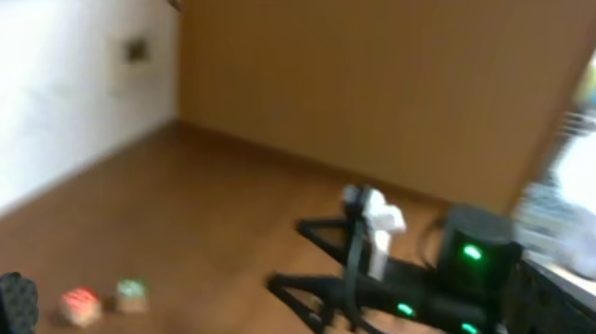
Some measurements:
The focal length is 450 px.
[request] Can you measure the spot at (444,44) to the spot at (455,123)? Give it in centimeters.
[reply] About 16.7 centimetres, straight-line.
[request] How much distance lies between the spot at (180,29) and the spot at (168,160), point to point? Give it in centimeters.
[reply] About 33.9 centimetres, straight-line.
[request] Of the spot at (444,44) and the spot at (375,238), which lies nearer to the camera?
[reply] The spot at (375,238), by the look of it.
